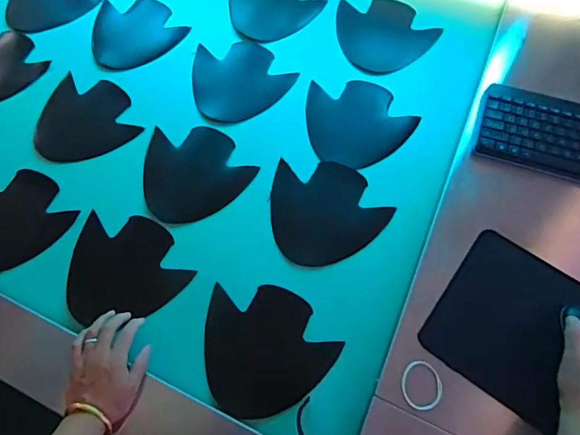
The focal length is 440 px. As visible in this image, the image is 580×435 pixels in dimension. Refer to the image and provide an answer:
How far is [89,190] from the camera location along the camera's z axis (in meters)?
0.726

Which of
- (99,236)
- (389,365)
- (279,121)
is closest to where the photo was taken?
(389,365)

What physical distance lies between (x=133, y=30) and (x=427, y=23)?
23.02 inches

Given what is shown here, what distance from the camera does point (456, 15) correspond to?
881 mm

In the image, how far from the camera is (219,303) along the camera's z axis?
0.665 metres

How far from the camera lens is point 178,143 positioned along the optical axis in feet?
2.509

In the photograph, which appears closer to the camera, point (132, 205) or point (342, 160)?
point (132, 205)

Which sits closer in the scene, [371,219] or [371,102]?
[371,219]

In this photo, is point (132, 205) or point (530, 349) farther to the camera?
point (132, 205)

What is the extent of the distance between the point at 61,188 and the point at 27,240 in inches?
4.05

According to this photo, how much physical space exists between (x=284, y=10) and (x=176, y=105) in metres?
0.311

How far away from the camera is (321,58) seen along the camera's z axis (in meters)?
0.853

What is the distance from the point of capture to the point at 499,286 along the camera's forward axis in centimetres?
67.1

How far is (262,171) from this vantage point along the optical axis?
0.753m

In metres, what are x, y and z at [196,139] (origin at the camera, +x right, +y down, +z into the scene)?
(-0.168, -0.140, 0.773)

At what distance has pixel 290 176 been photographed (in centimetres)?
74.9

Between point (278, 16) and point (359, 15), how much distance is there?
0.165 metres

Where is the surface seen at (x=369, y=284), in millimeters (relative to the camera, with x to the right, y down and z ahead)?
(118, 101, 691)

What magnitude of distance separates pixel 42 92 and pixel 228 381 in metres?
0.623

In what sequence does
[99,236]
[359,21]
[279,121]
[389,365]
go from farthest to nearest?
1. [359,21]
2. [279,121]
3. [99,236]
4. [389,365]

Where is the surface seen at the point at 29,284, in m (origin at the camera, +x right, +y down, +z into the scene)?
(-0.406, 0.105, 0.655)

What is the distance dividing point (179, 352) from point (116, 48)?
60.5 centimetres

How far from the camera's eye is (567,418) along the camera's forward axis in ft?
1.909
